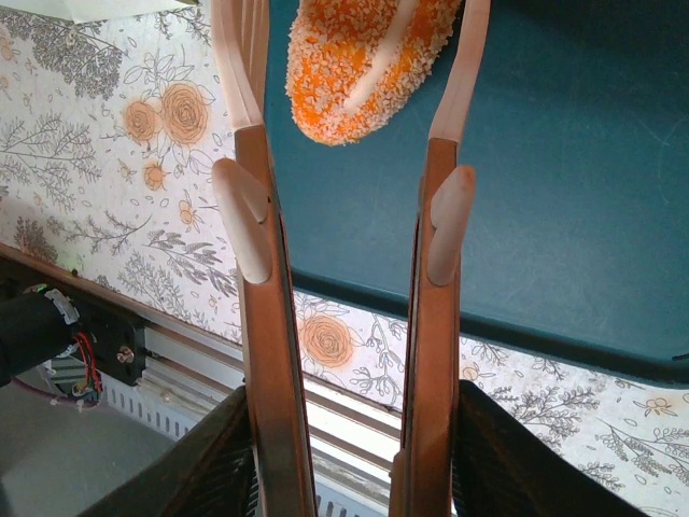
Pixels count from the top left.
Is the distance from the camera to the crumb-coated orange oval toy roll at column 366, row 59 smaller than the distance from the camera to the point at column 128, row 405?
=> yes
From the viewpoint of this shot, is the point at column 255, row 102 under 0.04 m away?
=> no
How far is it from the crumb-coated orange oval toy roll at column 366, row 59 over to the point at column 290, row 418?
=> Best guess: 14.4 cm.
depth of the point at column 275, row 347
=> Approximately 7.8 cm.
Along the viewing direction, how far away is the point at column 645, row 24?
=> 16.9 cm from the camera.
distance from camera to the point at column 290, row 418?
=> It's 7.7 cm away.
